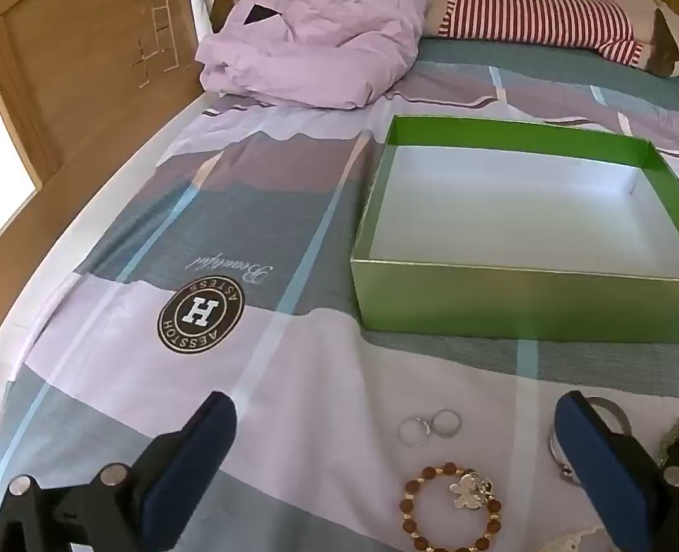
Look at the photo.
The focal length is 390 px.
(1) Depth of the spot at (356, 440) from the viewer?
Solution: 21.9 centimeters
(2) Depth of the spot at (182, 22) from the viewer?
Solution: 56.2 centimeters
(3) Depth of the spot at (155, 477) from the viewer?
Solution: 6.9 centimeters
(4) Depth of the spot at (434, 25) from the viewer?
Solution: 79.7 centimeters
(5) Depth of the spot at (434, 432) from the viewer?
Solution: 21.8 centimeters
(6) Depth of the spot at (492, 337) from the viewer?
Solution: 25.3 centimeters
